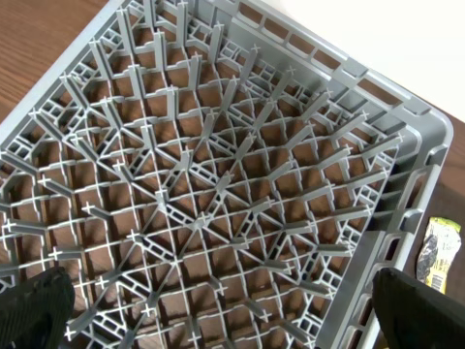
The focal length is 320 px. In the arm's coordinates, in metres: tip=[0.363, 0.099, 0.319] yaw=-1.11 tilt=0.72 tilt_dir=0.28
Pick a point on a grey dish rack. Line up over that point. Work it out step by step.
Grey dish rack: at (205, 169)
Going straight down, the gripper lands at: (179, 263)
Offset right in the picture ≈ 0.030 m
Offset up in the picture ≈ 0.127 m
Picture right, in the arm's axes = (cos(yaw), sin(yaw)) = (cos(-1.11), sin(-1.11)) = (0.445, -0.896)
Picture up, in the arm's axes = (-sin(yaw), cos(yaw)) = (0.896, 0.445)
Move = offset right * picture right + offset up * picture up = 0.030 * (0.445, -0.896) + 0.127 * (0.896, 0.445) = (0.127, 0.030) m
Goal = tip + move = (0.363, 0.099) + (0.127, 0.030) = (0.490, 0.129) m
Length of the move = sqrt(0.127^2 + 0.030^2) = 0.130 m
Lined up before the move (within 0.02 m)? 0.130 >= 0.02, so no
